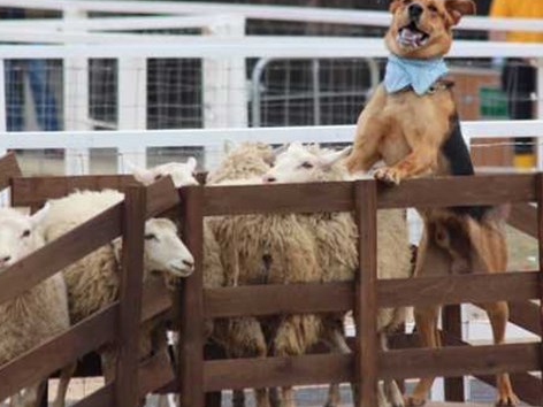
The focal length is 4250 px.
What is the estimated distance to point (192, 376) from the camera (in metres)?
16.1

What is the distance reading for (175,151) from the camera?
30099 mm

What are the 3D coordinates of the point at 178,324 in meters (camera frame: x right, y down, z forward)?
(-0.35, 0.46, 16.25)

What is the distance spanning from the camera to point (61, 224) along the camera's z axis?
55.7ft

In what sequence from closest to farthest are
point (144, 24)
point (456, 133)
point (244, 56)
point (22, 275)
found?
point (22, 275)
point (456, 133)
point (244, 56)
point (144, 24)

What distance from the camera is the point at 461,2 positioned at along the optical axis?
18320 millimetres

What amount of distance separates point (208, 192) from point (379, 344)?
1496 mm

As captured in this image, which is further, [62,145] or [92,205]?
[62,145]

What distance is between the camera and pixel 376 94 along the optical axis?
18.5 metres

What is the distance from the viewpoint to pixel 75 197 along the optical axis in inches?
682

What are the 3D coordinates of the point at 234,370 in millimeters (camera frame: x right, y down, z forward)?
(-144, 644, 16363)

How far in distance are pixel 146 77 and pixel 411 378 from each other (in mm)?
14191

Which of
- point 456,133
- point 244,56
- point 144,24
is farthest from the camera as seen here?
point 144,24

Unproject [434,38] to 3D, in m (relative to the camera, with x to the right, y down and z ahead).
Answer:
(0.69, -0.70, 18.09)

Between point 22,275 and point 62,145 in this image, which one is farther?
point 62,145

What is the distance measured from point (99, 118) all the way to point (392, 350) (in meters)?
15.4

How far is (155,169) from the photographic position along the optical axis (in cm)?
1785

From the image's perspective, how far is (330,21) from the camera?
1376 inches

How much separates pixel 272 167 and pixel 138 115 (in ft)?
37.2

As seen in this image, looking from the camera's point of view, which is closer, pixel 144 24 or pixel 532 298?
pixel 532 298

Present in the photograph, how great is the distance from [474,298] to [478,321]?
6028mm

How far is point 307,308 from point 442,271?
1.88 meters

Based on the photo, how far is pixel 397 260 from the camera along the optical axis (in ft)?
59.0
